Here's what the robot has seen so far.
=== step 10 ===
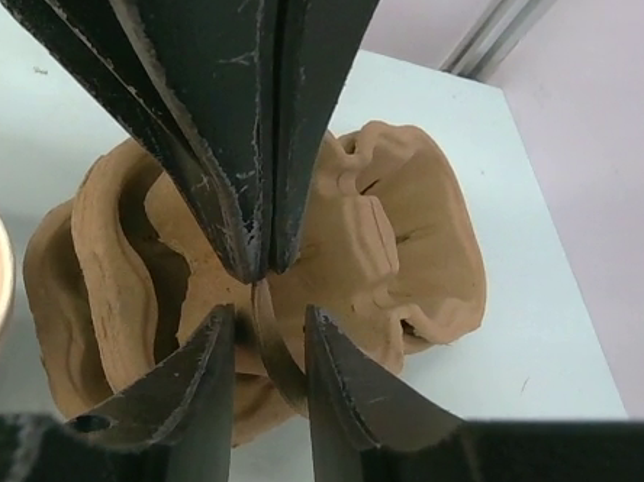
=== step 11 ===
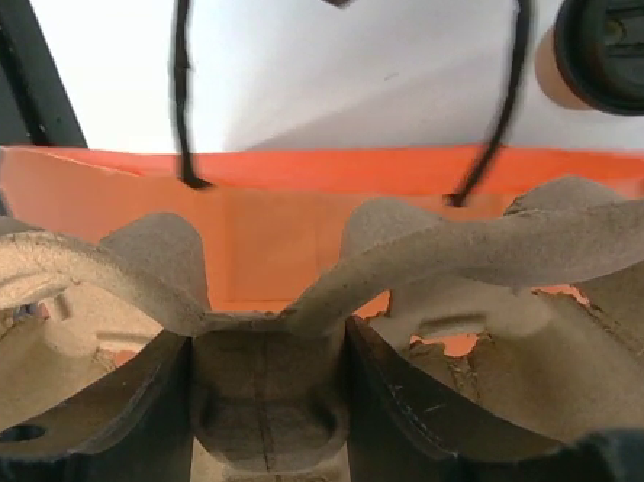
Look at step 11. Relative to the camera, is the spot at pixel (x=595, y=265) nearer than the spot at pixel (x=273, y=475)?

Yes

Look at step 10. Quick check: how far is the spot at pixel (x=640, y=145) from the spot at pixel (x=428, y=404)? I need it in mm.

approx 373 mm

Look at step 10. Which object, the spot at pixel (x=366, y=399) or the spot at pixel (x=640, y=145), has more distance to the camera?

The more distant is the spot at pixel (x=640, y=145).

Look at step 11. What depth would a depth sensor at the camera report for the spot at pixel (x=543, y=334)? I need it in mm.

145 mm, roughly.

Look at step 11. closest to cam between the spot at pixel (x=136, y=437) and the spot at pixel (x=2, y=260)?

The spot at pixel (x=136, y=437), it seems.

